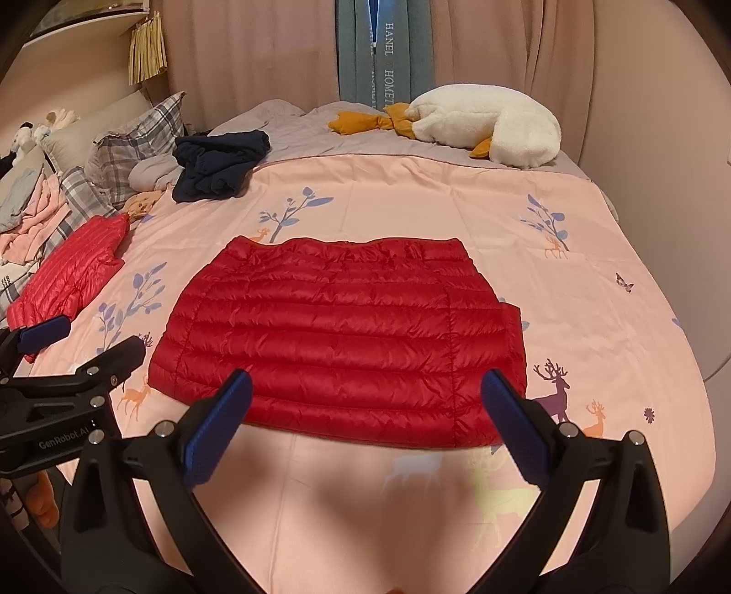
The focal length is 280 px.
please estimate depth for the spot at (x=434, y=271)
0.352 m.
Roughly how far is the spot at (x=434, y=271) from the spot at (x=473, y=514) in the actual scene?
About 0.289 m, straight-line.
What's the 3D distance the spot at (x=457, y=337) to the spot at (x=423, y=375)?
My estimate is 0.056 m.
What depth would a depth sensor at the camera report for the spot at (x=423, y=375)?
About 0.252 m.
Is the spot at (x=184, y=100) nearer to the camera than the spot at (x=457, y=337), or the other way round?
The spot at (x=457, y=337) sits closer.
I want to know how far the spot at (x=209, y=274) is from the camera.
The camera is 0.362 m from the spot at (x=209, y=274).
